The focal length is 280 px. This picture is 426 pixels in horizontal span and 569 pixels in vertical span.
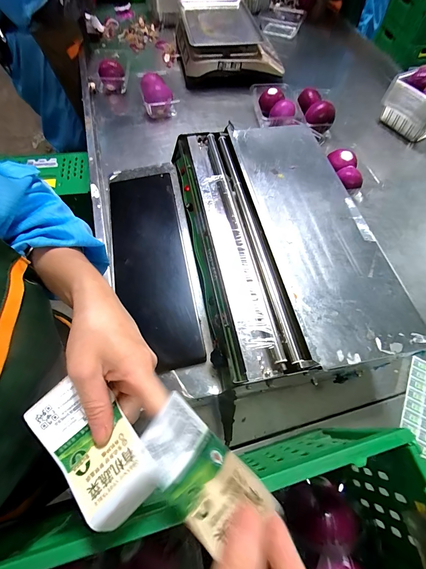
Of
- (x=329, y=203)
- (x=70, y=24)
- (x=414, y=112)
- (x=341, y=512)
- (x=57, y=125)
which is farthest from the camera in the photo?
(x=57, y=125)

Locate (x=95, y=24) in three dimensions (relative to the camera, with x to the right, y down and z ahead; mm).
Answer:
(-468, -1033, 1092)

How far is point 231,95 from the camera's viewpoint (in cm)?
94.7

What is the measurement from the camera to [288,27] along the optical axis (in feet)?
3.72

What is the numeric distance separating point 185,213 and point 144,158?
37.6 cm

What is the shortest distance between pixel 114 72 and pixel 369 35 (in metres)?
1.21

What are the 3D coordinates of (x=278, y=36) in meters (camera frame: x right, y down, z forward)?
(0.271, -1.025, 1.151)

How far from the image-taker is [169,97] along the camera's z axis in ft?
2.72

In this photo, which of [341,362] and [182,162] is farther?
[182,162]

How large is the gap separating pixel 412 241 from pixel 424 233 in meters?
0.04

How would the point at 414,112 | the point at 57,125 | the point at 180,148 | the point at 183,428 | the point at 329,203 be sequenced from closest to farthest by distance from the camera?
the point at 183,428 → the point at 329,203 → the point at 180,148 → the point at 414,112 → the point at 57,125

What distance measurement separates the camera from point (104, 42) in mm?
1084

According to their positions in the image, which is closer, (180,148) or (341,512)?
(341,512)

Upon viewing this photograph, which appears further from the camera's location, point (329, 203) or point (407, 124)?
point (407, 124)

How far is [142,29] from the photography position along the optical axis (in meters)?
1.11

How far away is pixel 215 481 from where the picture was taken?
175 millimetres

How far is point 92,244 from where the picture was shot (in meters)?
0.30

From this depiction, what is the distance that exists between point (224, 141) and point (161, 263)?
0.28 metres

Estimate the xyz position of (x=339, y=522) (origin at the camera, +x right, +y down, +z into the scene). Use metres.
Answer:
(0.149, 0.282, 0.333)

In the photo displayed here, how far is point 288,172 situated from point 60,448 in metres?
0.52

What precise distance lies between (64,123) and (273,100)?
831mm

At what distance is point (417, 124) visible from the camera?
82.8 cm

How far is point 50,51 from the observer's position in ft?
3.05
